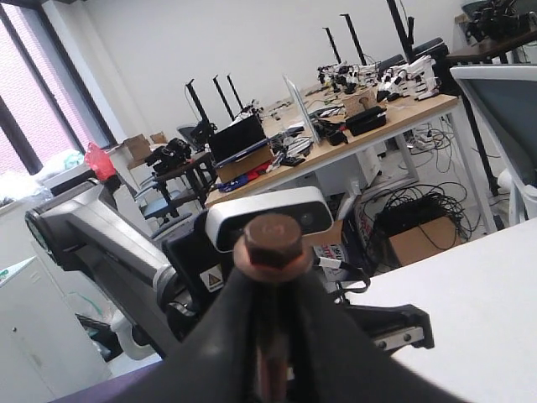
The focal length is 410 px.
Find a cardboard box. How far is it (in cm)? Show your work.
Location: (237, 168)
Endpoints: (219, 176), (271, 152)
Size in the image = sqrt((271 - 219)**2 + (176 - 152)**2) = 57 px
True size ~ 27.7 cm
Distance = focal length * true size / size in the image = 410 * 27.7 / 57 = 199.2 cm
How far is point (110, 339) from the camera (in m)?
2.63
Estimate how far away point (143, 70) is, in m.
4.71
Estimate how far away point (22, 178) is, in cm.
332.7
